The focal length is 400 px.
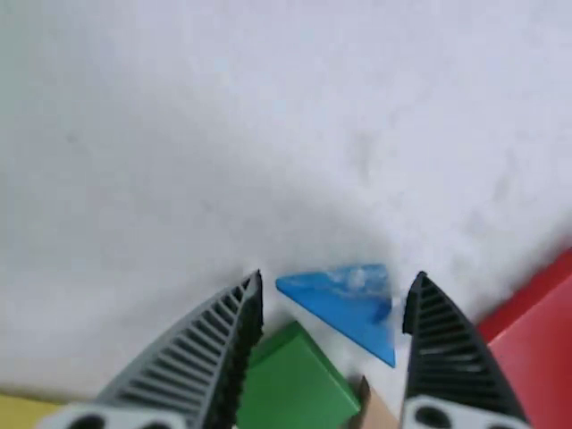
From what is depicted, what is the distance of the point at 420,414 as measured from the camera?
7.6 centimetres

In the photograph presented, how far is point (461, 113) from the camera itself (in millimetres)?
124

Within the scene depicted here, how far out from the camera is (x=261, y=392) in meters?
0.130

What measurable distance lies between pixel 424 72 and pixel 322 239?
0.193 ft

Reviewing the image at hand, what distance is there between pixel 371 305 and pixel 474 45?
0.281 ft

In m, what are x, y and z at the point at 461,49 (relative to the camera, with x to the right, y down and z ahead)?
(0.052, -0.049, 0.120)

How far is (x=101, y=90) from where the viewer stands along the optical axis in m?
0.115

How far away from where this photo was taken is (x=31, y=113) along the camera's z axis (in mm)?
115

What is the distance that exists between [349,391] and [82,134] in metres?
0.115

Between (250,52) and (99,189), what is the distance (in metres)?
0.060

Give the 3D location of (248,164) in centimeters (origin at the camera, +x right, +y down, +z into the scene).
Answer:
(-1.1, -1.5, 12.2)

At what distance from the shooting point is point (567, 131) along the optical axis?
0.419 ft

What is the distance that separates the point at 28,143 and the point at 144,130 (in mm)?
33

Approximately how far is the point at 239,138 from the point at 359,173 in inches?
1.51

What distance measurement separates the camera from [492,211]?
131 mm

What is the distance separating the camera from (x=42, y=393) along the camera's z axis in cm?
13.0

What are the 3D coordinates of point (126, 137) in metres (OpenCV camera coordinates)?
(-0.046, -0.023, 0.118)

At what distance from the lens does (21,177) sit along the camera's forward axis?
0.118 m
